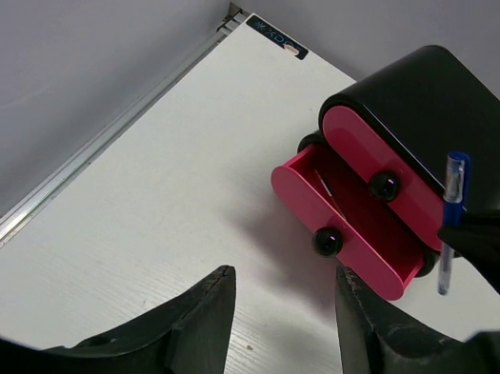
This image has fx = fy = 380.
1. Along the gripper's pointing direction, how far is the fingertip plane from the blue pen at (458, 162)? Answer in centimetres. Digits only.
9.0
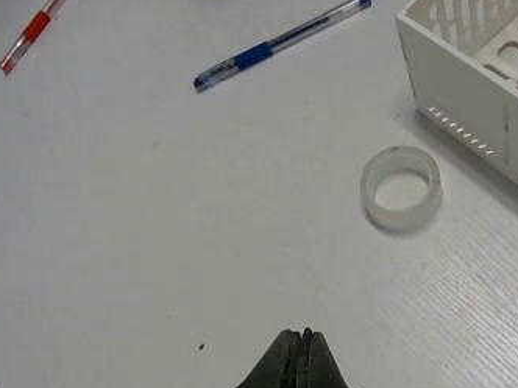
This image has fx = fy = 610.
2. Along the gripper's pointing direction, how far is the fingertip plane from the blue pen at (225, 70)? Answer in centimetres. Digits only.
34.4
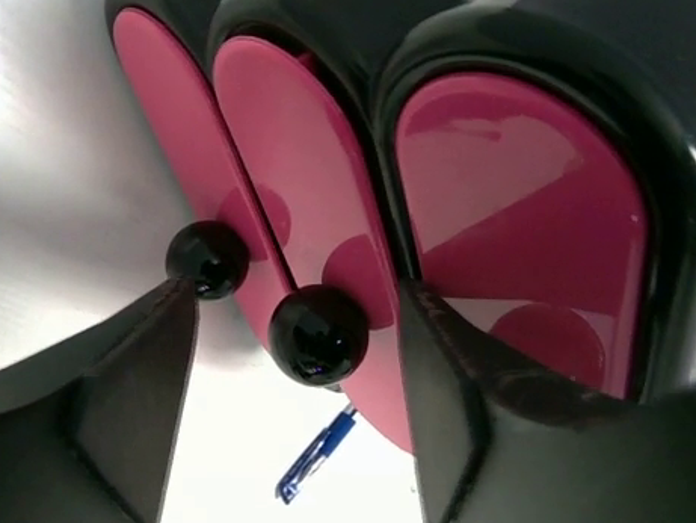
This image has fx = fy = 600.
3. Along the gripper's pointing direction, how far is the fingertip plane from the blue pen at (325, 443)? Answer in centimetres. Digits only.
4.8
